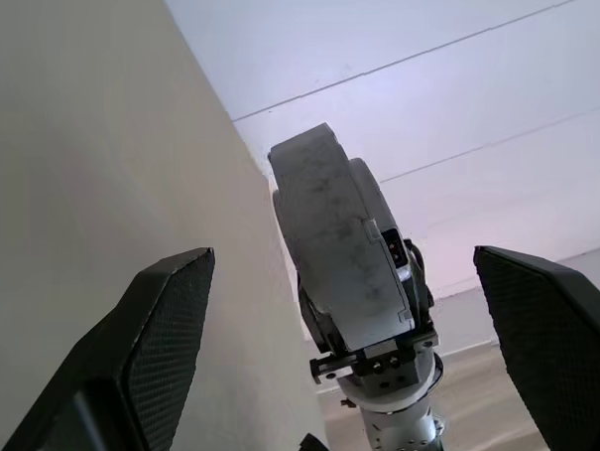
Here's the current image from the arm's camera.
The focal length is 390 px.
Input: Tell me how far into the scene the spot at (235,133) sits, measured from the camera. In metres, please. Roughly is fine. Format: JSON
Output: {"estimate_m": 0.70}
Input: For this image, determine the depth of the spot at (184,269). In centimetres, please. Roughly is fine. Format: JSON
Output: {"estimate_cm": 8}
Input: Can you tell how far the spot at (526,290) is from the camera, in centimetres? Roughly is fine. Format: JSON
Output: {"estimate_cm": 8}
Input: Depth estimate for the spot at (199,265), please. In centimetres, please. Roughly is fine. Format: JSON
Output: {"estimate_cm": 10}
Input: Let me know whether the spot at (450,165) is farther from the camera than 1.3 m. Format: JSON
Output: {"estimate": false}
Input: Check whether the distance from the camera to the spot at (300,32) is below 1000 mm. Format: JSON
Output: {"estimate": true}
